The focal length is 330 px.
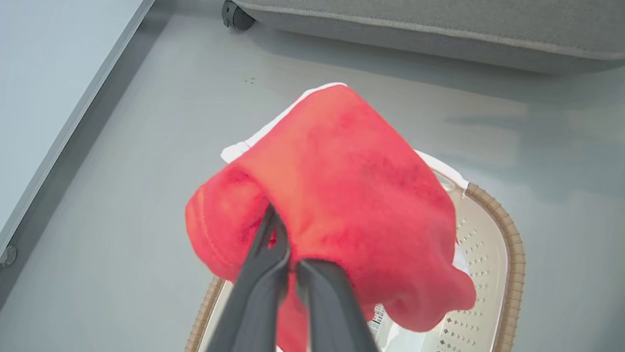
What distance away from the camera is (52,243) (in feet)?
1.755

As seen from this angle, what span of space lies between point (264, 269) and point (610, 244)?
473mm

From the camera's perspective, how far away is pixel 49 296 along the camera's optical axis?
1.635ft

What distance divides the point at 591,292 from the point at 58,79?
786 mm

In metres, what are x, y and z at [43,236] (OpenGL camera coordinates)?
(-0.491, -0.111, -0.546)

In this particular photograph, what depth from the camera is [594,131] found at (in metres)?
0.437

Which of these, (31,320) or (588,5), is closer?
(588,5)

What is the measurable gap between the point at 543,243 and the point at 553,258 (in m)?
0.019

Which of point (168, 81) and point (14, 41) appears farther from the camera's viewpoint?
point (168, 81)

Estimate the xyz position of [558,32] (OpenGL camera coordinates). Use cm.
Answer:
(24.1, 14.1, -34.1)

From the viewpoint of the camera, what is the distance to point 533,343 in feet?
1.202

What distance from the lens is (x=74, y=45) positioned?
50.4cm

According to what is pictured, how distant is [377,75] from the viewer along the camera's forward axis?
20.87 inches

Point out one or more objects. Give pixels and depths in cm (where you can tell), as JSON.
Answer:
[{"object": "cloth", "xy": [349, 194]}, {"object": "cream basket", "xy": [496, 307], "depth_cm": 26.7}]

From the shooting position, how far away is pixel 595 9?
0.308 metres

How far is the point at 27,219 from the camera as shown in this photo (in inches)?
22.26

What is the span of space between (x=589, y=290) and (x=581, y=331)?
4.6 centimetres

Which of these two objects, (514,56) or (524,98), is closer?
(514,56)
